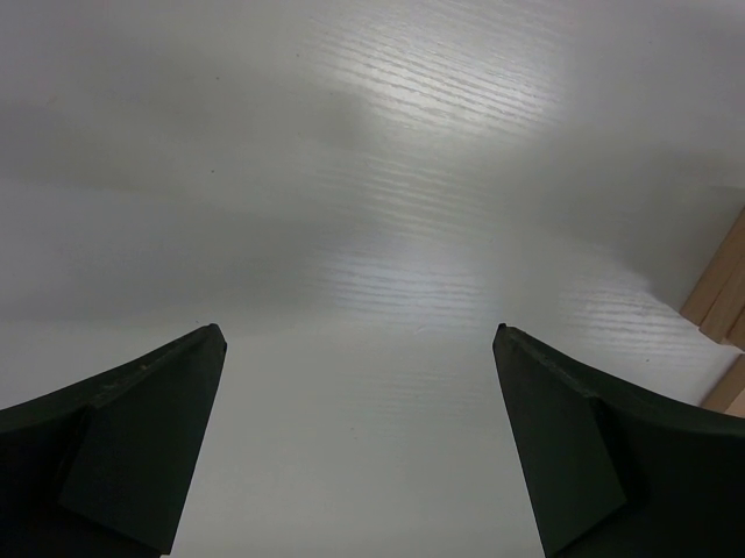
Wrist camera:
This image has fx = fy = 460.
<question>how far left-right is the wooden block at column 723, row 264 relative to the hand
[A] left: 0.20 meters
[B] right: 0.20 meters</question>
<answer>[B]</answer>
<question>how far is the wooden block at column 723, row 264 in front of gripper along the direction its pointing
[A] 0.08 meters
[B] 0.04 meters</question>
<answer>[A]</answer>
